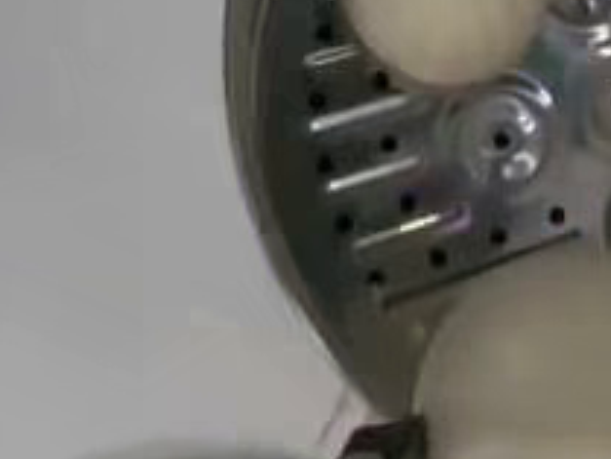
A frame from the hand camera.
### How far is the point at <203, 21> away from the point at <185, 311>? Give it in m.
0.145 meters

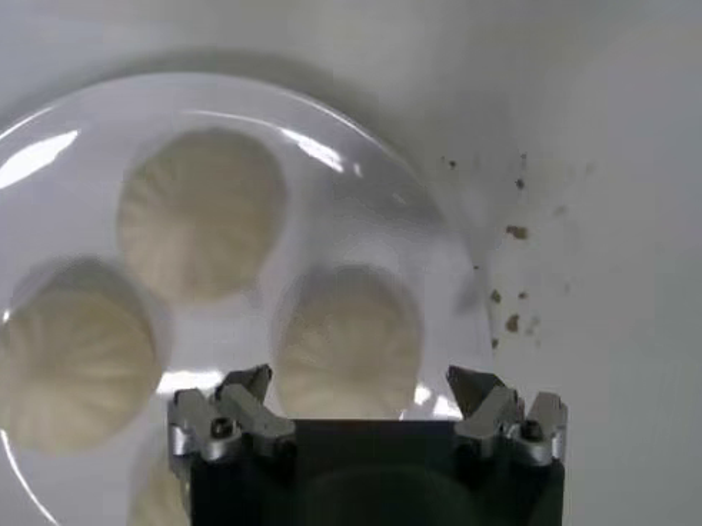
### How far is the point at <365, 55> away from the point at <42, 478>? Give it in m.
0.294 meters

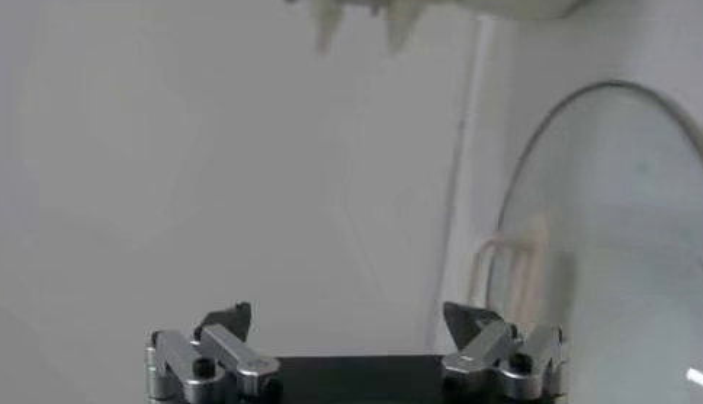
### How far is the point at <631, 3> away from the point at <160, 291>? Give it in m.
0.655 meters

